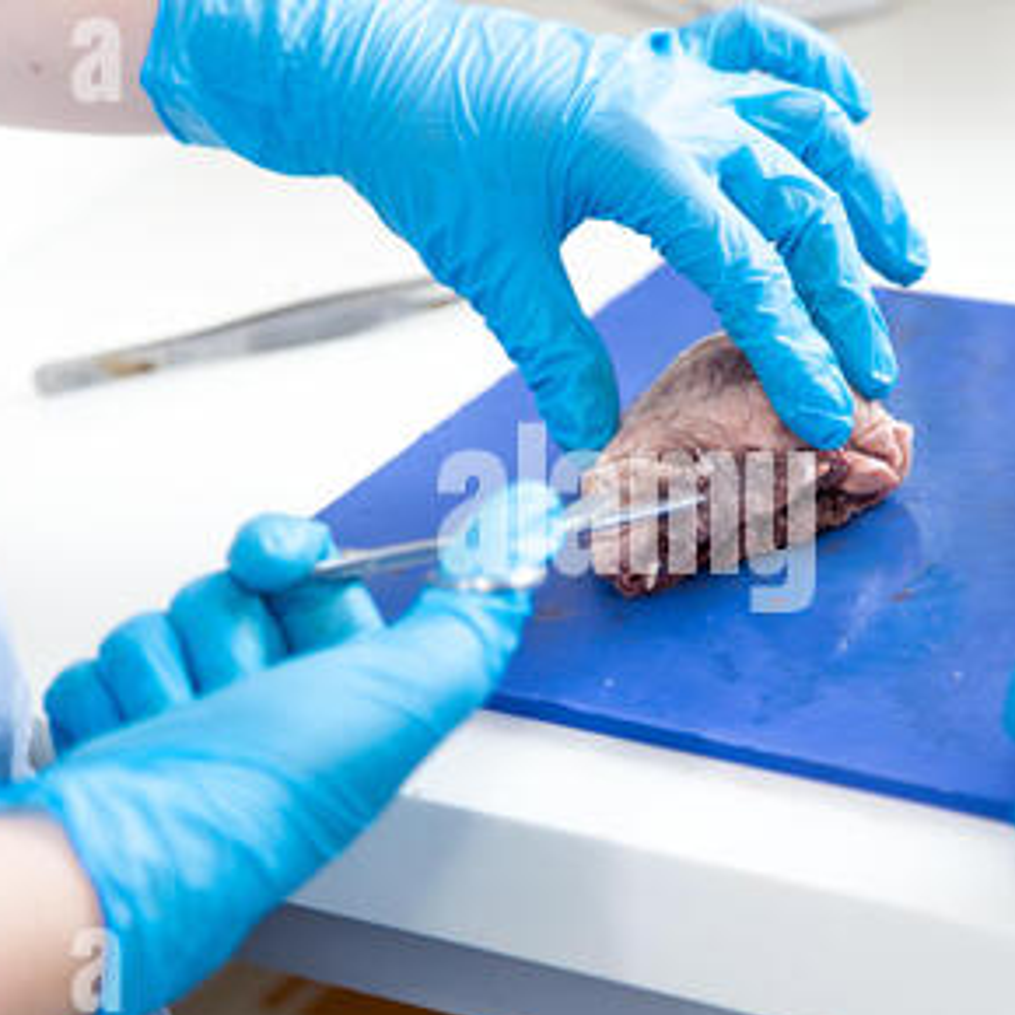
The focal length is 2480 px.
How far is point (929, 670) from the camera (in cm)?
69.6
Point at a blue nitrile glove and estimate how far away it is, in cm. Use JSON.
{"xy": [260, 736], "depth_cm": 60.6}
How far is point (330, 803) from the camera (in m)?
0.608
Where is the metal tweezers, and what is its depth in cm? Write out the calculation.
Pixel: (253, 334)
Edge pixels: (36, 383), (453, 292)
Apparent span = √((453 − 36)² + (383 − 292)²) = 427 px
Actual span ≈ 15.8 cm
Distance from the camera = focal length × actual span ÷ apparent span = 2480 × 15.8 ÷ 427 = 91.8 cm
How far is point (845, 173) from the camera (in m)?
0.780
